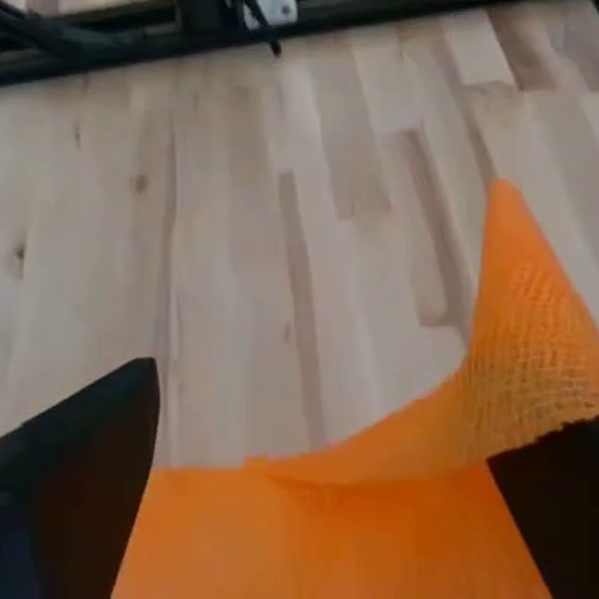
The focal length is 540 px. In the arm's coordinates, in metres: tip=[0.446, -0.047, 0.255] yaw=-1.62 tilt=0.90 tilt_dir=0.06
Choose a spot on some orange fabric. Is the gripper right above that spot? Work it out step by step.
Orange fabric: pixel (370, 518)
Where the gripper would land: (341, 537)
Error right in the picture ≈ 0.018 m
Error up in the picture ≈ 0.011 m
Picture right, in the arm's axes = (cos(yaw), sin(yaw)) = (cos(-1.62), sin(-1.62)) = (-0.049, -0.999)
Picture up, in the arm's axes = (-sin(yaw), cos(yaw)) = (0.999, -0.049)
Move = error right × picture right + error up × picture up = 0.018 × (-0.049, -0.999) + 0.011 × (0.999, -0.049) = (0.010, -0.019) m
Target = tip + move = (0.446, -0.047) + (0.010, -0.019) = (0.456, -0.066) m
Length of the move = √(0.010² + (-0.019)²) = 0.021 m
Lined up (within 0.02 m)? 0.021 ≥ 0.02, so no
